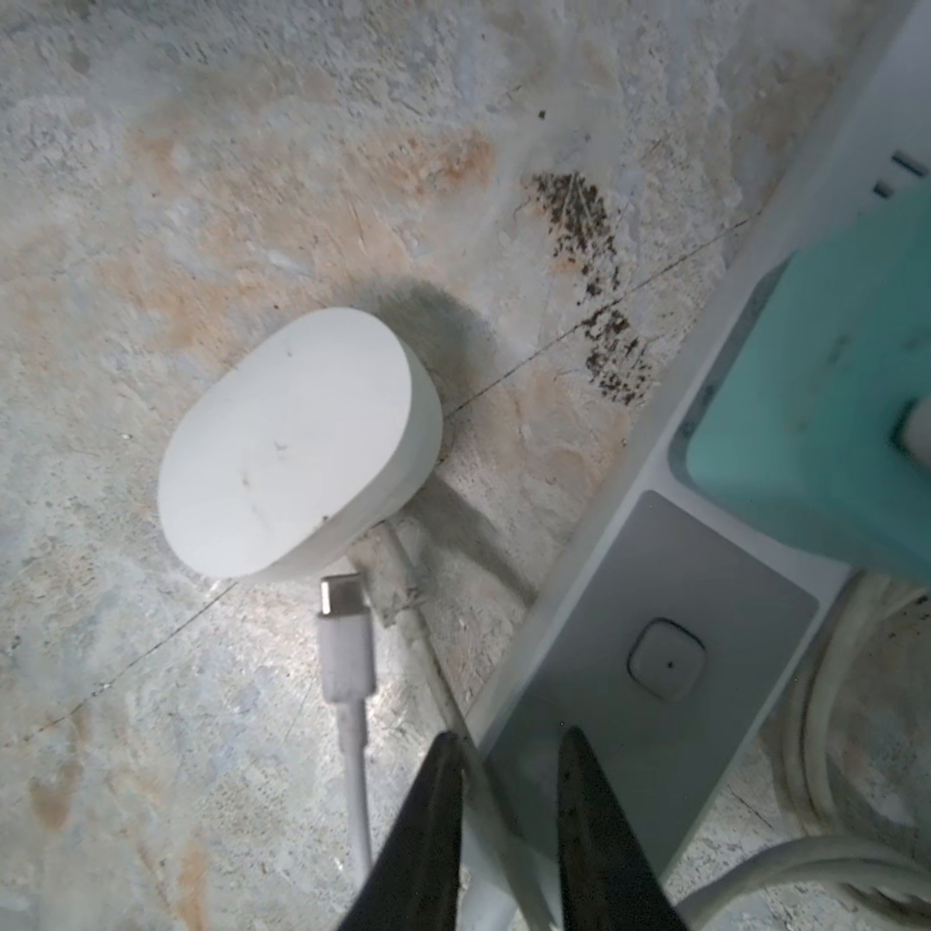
<question>If this photo were printed on thin paper and viewed from the front, which side would the power strip be on, right or left?</question>
<answer>right</answer>
<question>From which side should air be blown at the white headset case @ [296, 451] to move it toward the photo's middle, right or left?</question>
<answer>left</answer>
<question>In a list sorted by increasing x-coordinate, would an object exactly at the image centre come before or after the power strip?</question>
<answer>before</answer>
